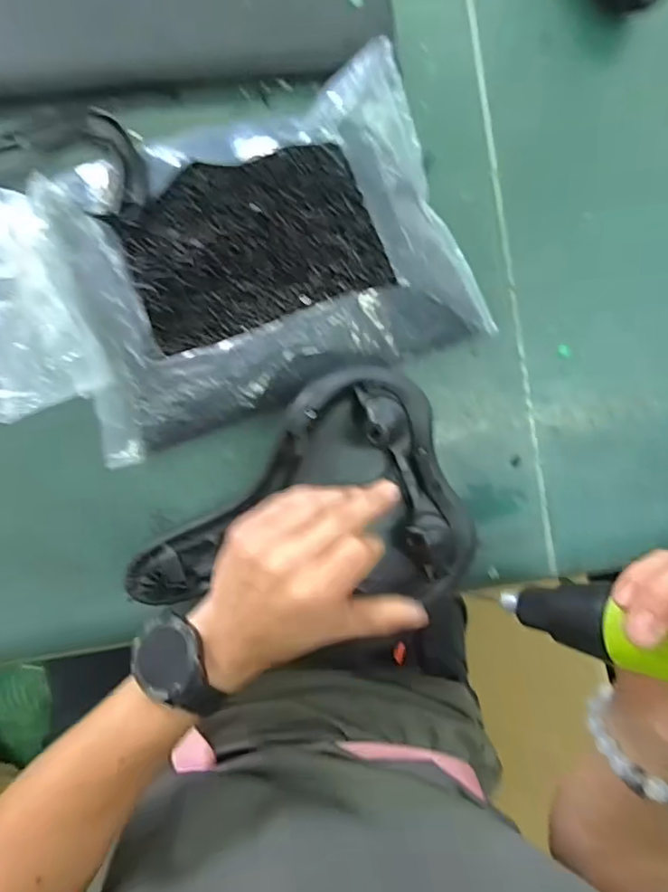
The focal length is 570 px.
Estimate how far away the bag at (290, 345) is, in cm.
43.1
